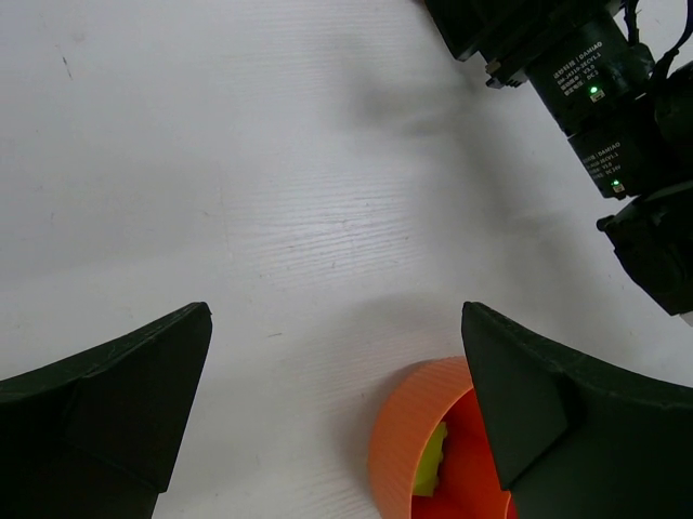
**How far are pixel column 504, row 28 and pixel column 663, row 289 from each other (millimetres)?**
Roughly 195 mm in a straight line.

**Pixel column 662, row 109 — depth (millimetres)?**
About 235 mm from the camera.

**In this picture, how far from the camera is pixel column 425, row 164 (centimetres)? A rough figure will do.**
It's 35 cm away.

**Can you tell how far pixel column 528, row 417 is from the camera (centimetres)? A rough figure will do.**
I'd say 10 cm.

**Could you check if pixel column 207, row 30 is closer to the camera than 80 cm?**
Yep

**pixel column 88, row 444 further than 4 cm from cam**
Yep

